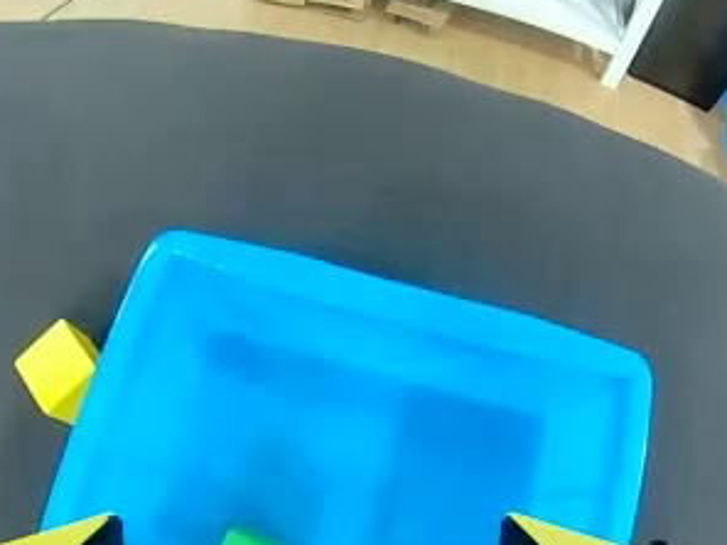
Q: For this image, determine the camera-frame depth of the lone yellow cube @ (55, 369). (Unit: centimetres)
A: 18.3 cm.
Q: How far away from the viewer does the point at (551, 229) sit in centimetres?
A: 25.2 cm.
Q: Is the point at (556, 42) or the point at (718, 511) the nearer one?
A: The point at (718, 511).
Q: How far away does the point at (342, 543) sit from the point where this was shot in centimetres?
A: 18.2 cm.
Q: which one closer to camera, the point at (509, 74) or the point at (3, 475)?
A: The point at (3, 475).
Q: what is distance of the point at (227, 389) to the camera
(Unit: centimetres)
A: 20.7 cm.
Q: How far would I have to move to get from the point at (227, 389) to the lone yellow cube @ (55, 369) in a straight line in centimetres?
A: 7.4 cm.
